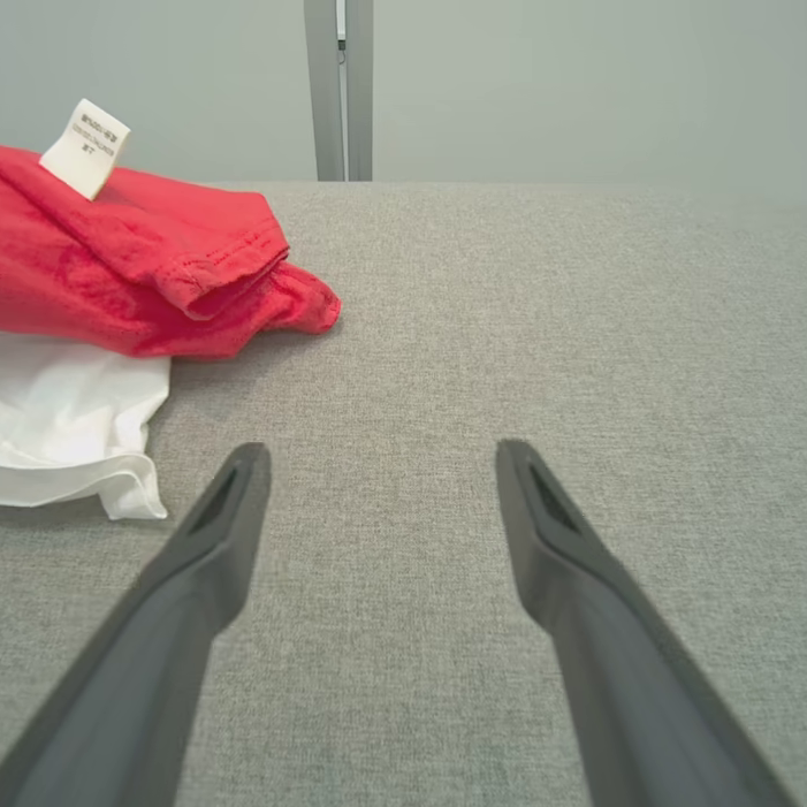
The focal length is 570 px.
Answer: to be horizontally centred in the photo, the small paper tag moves right.
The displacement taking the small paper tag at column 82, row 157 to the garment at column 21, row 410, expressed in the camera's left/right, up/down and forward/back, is 0.7 inches left, 3.9 inches down and 0.3 inches back.
